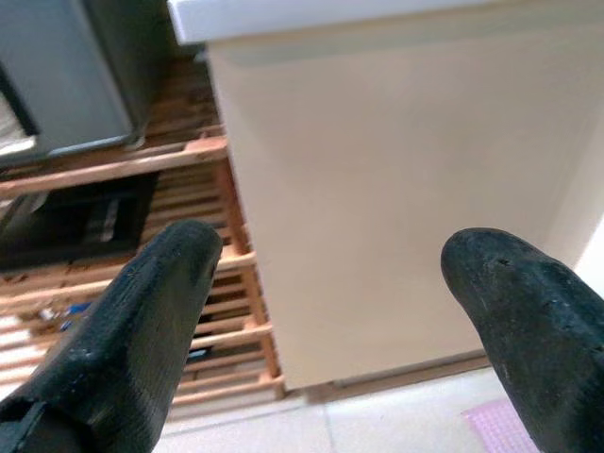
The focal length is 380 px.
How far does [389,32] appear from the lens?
0.343 metres

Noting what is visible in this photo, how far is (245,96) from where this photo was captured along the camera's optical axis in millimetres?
362

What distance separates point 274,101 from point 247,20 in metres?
0.075

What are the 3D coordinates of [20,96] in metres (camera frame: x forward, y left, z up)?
(0.387, 0.293, 0.130)

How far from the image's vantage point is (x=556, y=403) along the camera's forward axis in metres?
0.065

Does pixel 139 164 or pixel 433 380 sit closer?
pixel 139 164

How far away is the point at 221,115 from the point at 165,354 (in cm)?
33.3

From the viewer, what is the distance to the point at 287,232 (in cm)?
48.0

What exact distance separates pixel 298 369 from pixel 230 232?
33.4 cm

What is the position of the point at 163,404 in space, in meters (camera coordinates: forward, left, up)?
(0.070, 0.026, -0.034)

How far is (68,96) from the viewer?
39.5cm

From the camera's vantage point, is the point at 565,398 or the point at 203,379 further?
the point at 203,379

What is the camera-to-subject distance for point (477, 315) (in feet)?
0.288

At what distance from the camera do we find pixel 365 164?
1.412 feet

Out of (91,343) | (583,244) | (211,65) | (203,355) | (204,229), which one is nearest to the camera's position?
(91,343)

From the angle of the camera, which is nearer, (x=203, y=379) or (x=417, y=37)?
(x=417, y=37)

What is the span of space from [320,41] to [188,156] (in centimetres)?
19.9

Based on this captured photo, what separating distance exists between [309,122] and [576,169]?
0.369 m

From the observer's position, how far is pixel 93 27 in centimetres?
37.2

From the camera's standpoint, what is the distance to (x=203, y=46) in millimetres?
329

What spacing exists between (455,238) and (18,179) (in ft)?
1.753

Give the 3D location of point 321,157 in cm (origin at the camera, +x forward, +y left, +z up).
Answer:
(41.5, -1.8, 7.2)

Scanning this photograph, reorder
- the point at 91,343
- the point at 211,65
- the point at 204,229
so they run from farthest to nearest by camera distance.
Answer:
the point at 211,65, the point at 204,229, the point at 91,343
